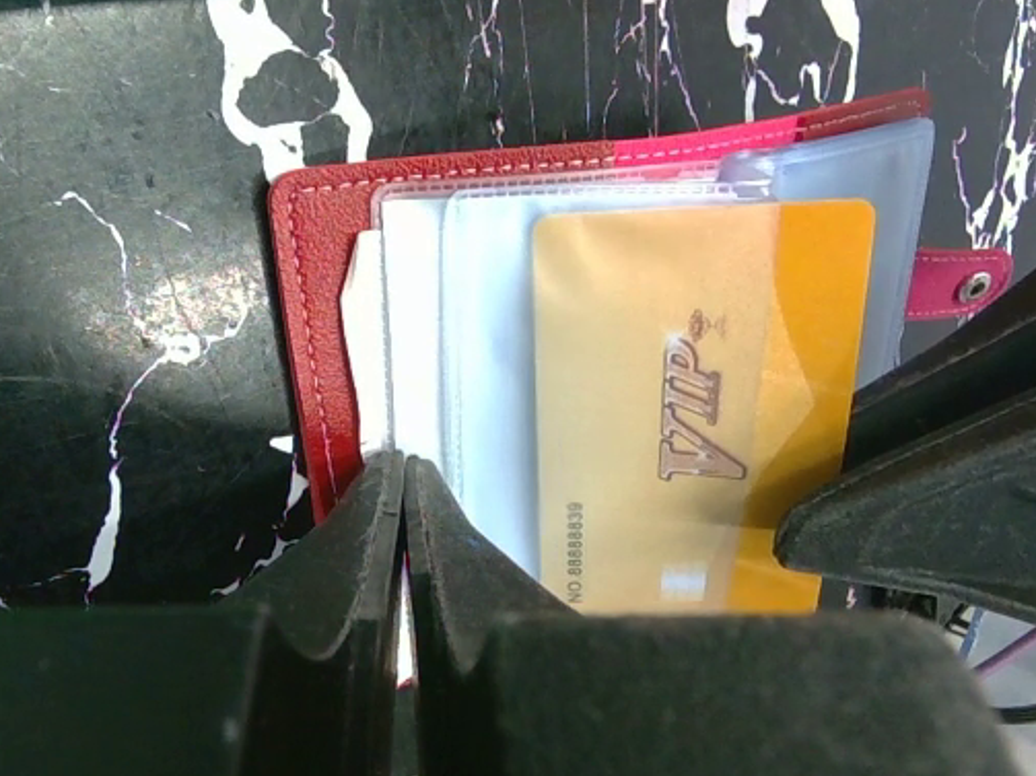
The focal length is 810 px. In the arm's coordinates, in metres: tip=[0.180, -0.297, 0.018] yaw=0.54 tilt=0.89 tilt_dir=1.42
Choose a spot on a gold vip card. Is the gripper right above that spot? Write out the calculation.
Gold vip card: pixel (699, 330)
Spot straight below the gripper: (383, 467)
Gap right in the picture: about 0.031 m
Gap up in the picture: about 0.029 m
Picture right, in the arm's axes = (cos(yaw), sin(yaw)) = (cos(0.54), sin(0.54)) = (0.858, 0.514)
Picture up, in the arm's axes = (-sin(yaw), cos(yaw)) = (-0.514, 0.858)
Move = gap right * picture right + gap up * picture up = 0.031 * (0.858, 0.514) + 0.029 * (-0.514, 0.858) = (0.012, 0.041) m
New position = tip + move = (0.180, -0.297) + (0.012, 0.041) = (0.192, -0.256) m
Length of the move = sqrt(0.012^2 + 0.041^2) = 0.043 m
Lined up (within 0.02 m)? 0.043 >= 0.02, so no
